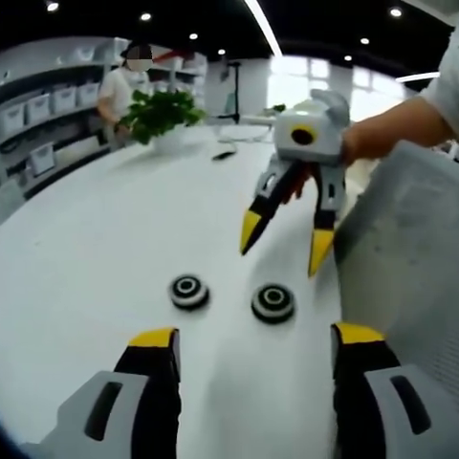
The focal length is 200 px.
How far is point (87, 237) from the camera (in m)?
0.29
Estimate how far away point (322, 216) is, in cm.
20.2
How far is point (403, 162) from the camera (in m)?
0.21
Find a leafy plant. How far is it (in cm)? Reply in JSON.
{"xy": [155, 114], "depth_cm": 61.8}
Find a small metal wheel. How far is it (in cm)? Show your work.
Pixel: (272, 300)
Endpoints: (251, 304), (295, 304)
Apparent size = 295 − 251 = 44 px
Actual size ≈ 4.3 cm
Distance from the camera = focal length × actual size / apparent size = 200 × 4.3 / 44 = 19.5 cm
